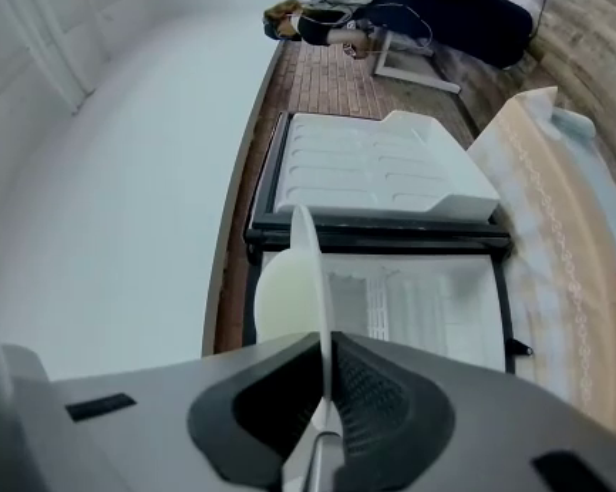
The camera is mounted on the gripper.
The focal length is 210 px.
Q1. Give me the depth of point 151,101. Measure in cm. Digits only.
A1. 86.9

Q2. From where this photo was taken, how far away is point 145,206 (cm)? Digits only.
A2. 66.5

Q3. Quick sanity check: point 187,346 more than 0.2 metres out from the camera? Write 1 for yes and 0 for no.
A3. 1

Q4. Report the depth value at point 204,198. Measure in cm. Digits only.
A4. 68.6

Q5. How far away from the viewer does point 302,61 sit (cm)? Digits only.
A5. 122.8

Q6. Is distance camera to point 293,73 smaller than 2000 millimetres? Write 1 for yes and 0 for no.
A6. 1

